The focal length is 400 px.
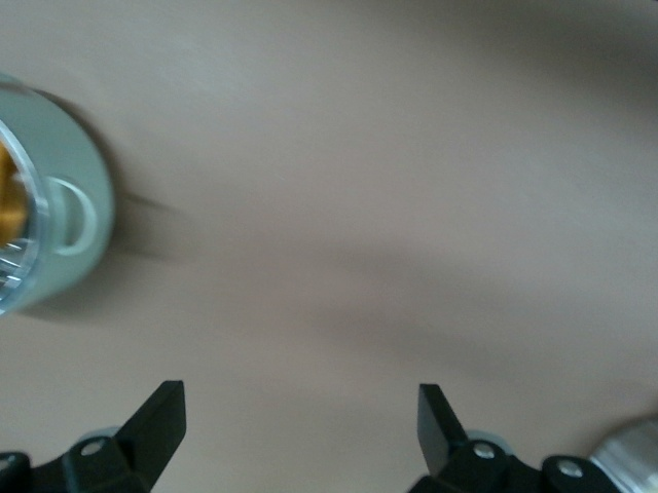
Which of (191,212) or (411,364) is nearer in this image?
(191,212)

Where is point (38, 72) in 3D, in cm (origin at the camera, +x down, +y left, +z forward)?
(-19.9, 33.2, 44.6)

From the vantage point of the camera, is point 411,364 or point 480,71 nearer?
point 480,71

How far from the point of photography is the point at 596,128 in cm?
47.5

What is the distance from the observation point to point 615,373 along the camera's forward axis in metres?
0.55

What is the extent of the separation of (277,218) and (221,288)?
0.12m

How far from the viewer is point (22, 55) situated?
44.1 cm

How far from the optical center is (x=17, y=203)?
0.41 m

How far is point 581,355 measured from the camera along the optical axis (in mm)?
543

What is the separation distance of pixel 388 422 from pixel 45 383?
0.47m

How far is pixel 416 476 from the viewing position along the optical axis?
0.58 m

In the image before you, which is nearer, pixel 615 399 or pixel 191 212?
pixel 191 212

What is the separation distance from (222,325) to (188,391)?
112 millimetres

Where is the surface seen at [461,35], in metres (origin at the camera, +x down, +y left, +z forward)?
(-0.242, -0.147, 0.448)

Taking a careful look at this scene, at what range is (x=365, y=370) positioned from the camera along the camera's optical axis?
53.9cm

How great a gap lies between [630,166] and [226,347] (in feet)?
1.84

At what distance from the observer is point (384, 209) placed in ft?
1.61

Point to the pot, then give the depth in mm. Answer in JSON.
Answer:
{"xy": [58, 231], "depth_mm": 363}
